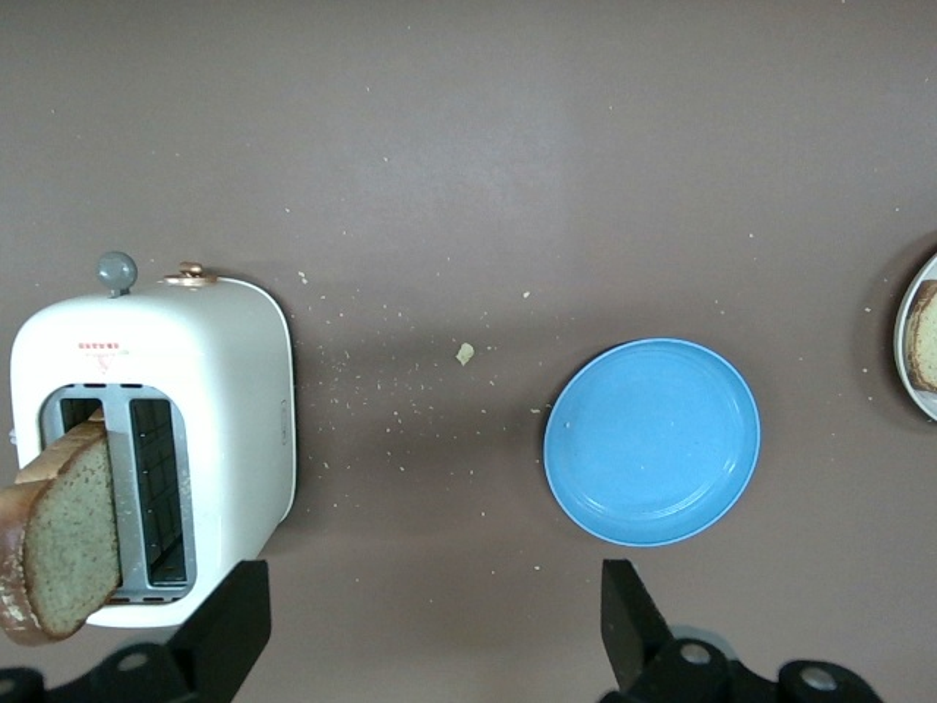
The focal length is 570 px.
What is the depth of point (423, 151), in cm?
47.3
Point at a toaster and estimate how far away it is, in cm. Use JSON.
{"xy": [183, 359], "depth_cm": 34.2}
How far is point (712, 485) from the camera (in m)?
0.535
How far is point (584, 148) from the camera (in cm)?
47.8
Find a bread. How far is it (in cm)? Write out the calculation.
Pixel: (60, 560)
Opposite edges: (60, 438), (60, 639)
Size in the image = 639 − 438 = 201 px
Physical size ≈ 11.2 cm
Distance = focal length × physical size / size in the image = 570 × 11.2 / 201 = 31.8 cm
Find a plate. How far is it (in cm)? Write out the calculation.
Pixel: (652, 440)
Opposite edges: (545, 442), (759, 442)
Size in the image = 759 − 545 = 214 px
Physical size ≈ 19.7 cm
Distance = focal length × physical size / size in the image = 570 × 19.7 / 214 = 52.5 cm
